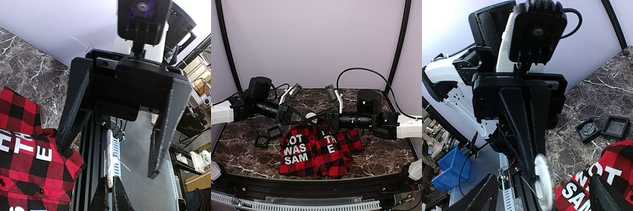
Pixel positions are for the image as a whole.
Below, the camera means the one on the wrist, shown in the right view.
How far to the side of the end effector does the disc at (542, 180) lie in centimetres?
Best guess: 0.1 cm to the left.

